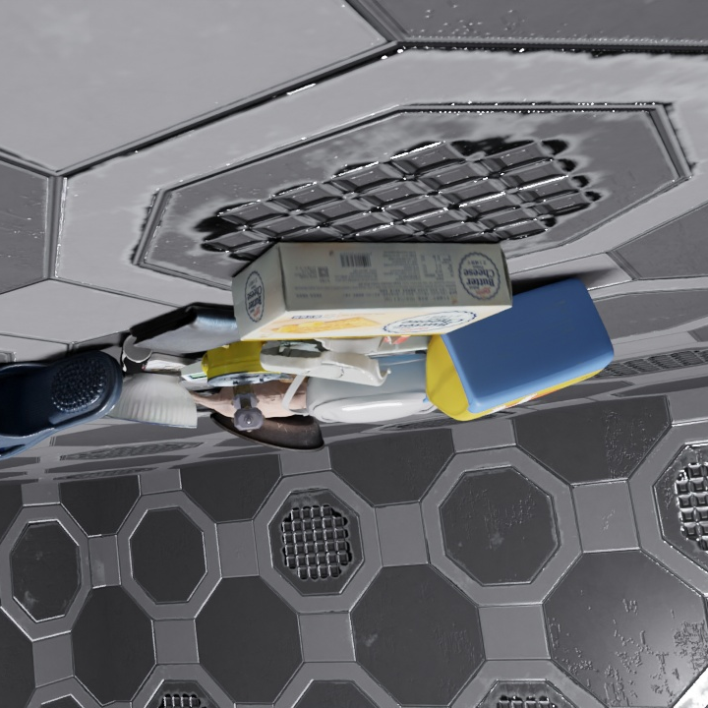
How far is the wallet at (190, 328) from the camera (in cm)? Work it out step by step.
Edges: (132, 344), (234, 315)
Real span: about 10.6 cm
Span in the image = sqrt((234 - 132)^2 + (344 - 315)^2) = 106 px
Focal length: about 900 px
Depth = focal length * real span / span in the image = 900 * 10.6 / 106 = 90.0 cm
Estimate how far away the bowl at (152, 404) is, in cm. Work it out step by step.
Edges: (108, 413), (197, 425)
Real span: about 11.4 cm
Span in the image = sqrt((197 - 108)^2 + (425 - 413)^2) = 90 px
Depth = focal length * real span / span in the image = 900 * 11.4 / 90 = 114.0 cm
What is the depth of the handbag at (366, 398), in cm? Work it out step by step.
Edges: (306, 402), (425, 382)
Real span: about 16.3 cm
Span in the image = sqrt((425 - 306)^2 + (402 - 382)^2) = 121 px
Depth = focal length * real span / span in the image = 900 * 16.3 / 121 = 121.2 cm
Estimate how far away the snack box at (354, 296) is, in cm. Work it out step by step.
Edges: (232, 293), (510, 284)
Real span: about 23.1 cm
Span in the image = sqrt((510 - 232)^2 + (293 - 284)^2) = 278 px
Depth = focal length * real span / span in the image = 900 * 23.1 / 278 = 74.8 cm
